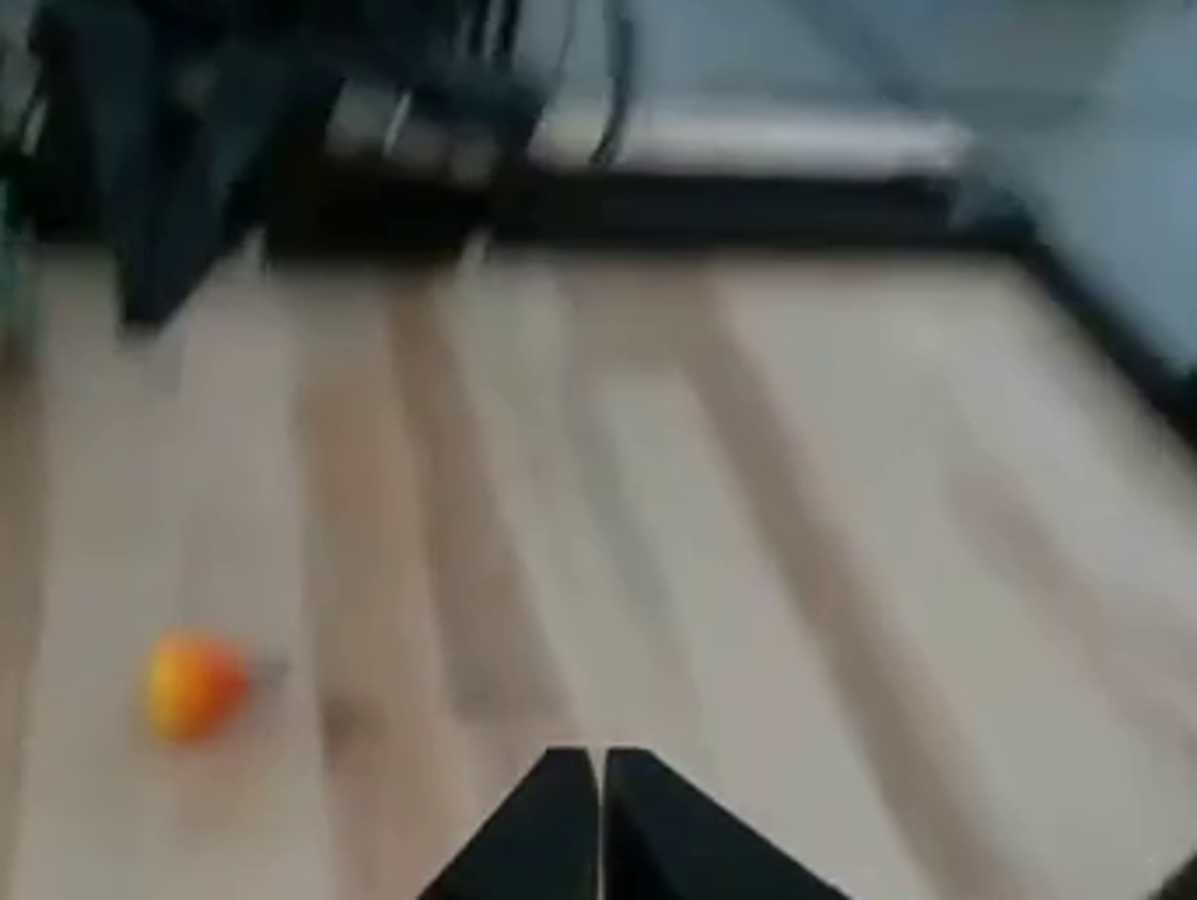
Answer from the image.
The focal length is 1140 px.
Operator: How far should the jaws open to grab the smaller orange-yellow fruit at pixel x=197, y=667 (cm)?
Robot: 3.0 centimetres.
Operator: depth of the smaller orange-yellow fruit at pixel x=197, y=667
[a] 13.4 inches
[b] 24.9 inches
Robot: a
